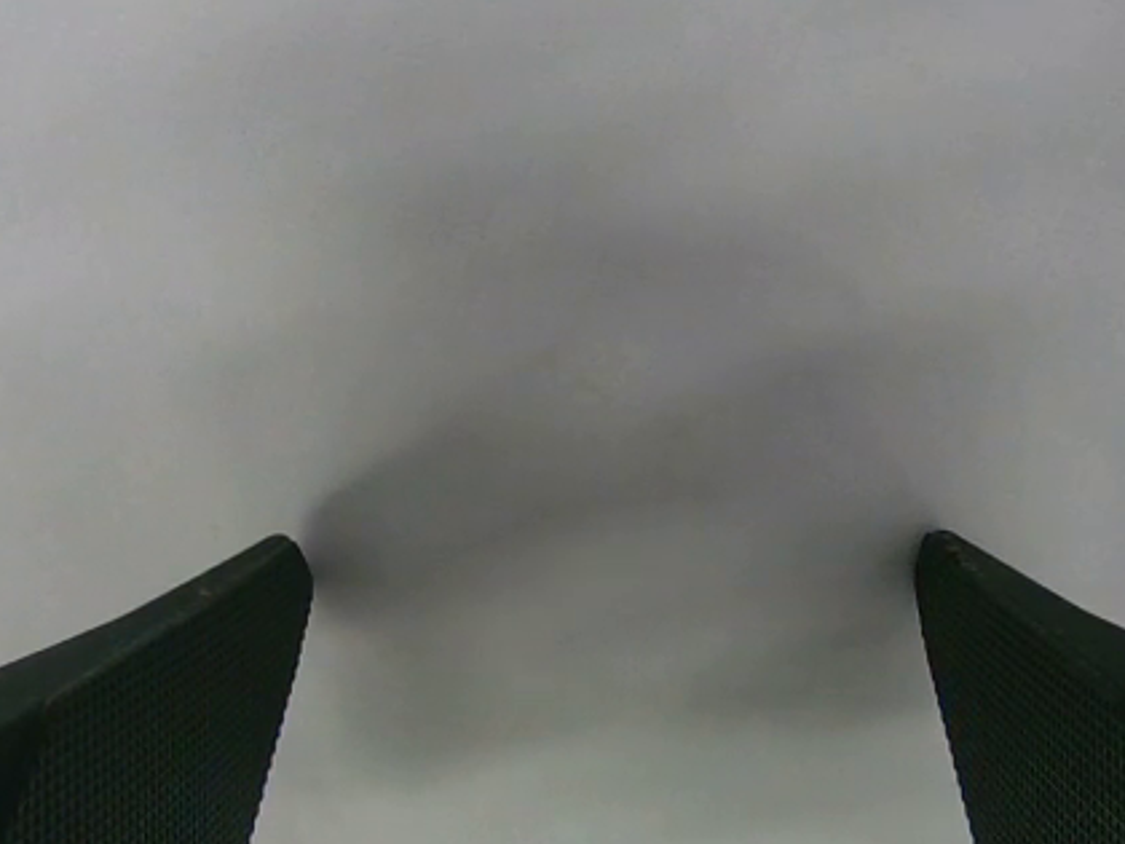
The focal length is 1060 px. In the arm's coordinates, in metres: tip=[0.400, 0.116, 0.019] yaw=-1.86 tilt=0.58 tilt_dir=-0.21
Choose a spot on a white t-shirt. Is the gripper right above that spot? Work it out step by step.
White t-shirt: at (587, 95)
Where the gripper would land: (607, 546)
Error right in the image ~ -0.001 m
Error up in the image ~ 0.062 m
Image right, in the arm's axes = (cos(yaw), sin(yaw)) = (cos(-1.86), sin(-1.86)) = (-0.285, -0.958)
Image up, in the arm's axes = (-sin(yaw), cos(yaw)) = (0.958, -0.285)
Move = error right * image right + error up * image up = -0.001 * (-0.285, -0.958) + 0.062 * (0.958, -0.285) = (0.060, -0.017) m
Goal = tip + move = (0.400, 0.116) + (0.060, -0.017) = (0.460, 0.099) m
Distance to move = sqrt(0.060**2 + (-0.017)**2) = 0.062 m
Lined up (within 0.02 m)? 0.062 >= 0.02, so no
